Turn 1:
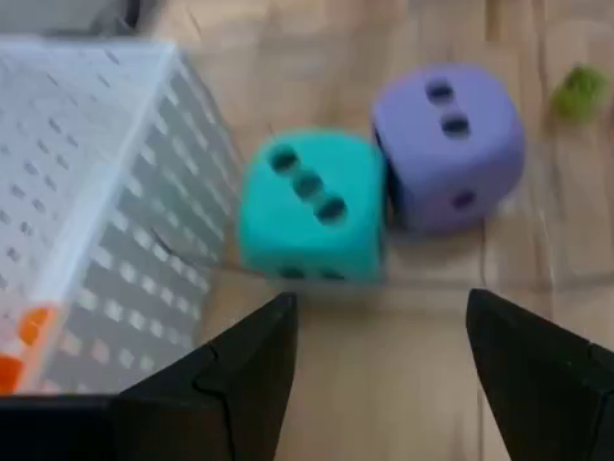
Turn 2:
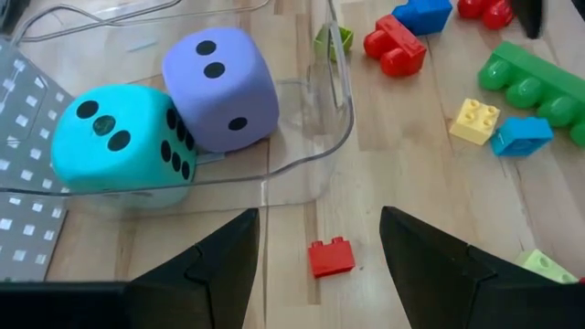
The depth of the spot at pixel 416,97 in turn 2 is 31.0 cm.
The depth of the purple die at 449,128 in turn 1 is 23.9 cm.
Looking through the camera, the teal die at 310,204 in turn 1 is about 22.9 cm away.
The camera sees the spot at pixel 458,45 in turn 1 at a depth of 37.3 cm.
